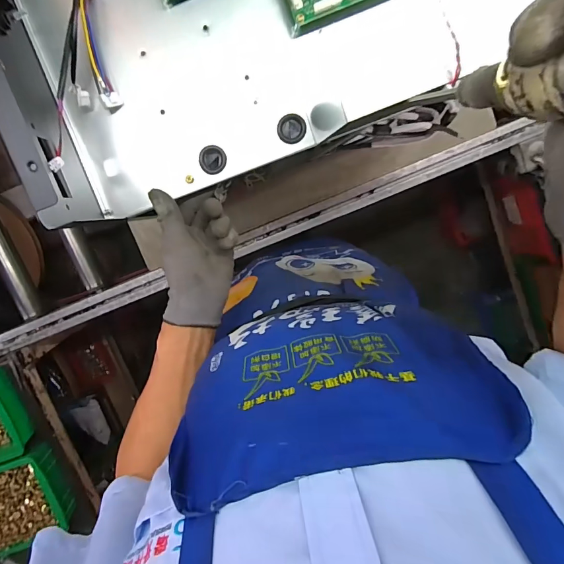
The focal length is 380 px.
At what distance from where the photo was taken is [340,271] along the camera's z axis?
0.538m

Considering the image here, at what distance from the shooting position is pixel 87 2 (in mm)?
343

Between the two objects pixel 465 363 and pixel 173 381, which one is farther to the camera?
pixel 173 381

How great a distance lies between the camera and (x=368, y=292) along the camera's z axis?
491mm

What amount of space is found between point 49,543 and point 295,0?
1.831 feet

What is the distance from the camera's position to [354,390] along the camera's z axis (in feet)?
0.882

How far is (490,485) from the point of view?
0.201m

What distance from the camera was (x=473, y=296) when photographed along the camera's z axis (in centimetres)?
156.0

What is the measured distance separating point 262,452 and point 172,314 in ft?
0.636

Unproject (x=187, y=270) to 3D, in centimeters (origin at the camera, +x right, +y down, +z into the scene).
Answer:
(-9.8, -1.2, 37.7)

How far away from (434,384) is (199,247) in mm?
252

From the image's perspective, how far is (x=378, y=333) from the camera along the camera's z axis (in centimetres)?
34.0

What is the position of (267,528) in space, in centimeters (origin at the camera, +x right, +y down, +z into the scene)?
(-0.9, 12.6, 19.7)

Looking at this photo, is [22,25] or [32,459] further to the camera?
[32,459]

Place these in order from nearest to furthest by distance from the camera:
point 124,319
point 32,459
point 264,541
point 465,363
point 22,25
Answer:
point 264,541
point 465,363
point 22,25
point 32,459
point 124,319

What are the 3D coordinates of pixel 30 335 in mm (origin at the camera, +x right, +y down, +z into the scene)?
(-514, 110, 707)

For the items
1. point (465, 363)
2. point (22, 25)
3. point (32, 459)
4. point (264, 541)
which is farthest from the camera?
point (32, 459)

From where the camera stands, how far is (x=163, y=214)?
37.7 centimetres

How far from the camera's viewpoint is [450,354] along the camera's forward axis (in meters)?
0.308

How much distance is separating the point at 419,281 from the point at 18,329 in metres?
1.458

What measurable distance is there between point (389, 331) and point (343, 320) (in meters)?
0.043

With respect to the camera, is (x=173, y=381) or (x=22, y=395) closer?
(x=173, y=381)

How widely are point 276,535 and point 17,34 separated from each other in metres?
0.444
